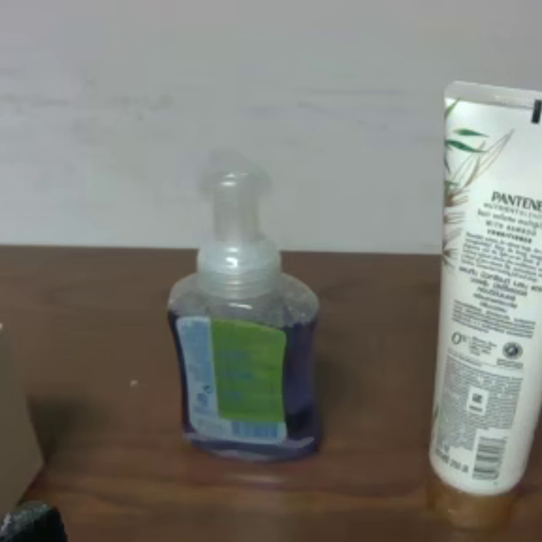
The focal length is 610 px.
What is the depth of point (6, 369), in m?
0.302
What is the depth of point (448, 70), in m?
0.528
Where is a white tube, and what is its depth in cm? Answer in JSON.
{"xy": [535, 142], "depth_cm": 22.7}
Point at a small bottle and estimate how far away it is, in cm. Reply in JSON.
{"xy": [241, 307], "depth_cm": 30.1}
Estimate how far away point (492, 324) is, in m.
0.262
